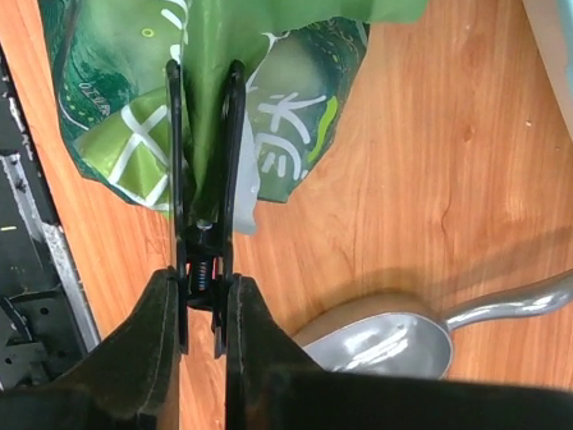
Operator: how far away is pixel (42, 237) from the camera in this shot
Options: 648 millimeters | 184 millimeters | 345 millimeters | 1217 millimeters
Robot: 345 millimeters
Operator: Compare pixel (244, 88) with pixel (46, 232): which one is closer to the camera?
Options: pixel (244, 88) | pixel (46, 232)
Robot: pixel (244, 88)
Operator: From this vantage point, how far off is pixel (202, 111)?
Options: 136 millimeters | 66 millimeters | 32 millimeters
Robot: 136 millimeters
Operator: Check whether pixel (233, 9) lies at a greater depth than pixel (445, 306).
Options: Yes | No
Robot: No
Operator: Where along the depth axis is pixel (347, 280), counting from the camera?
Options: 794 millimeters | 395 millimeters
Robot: 395 millimeters
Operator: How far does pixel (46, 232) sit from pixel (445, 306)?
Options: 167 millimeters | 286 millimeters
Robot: 286 millimeters
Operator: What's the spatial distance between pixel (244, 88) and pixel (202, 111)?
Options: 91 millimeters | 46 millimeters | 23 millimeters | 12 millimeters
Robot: 12 millimeters
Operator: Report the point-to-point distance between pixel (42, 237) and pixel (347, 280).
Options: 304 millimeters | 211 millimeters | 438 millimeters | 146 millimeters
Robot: 211 millimeters
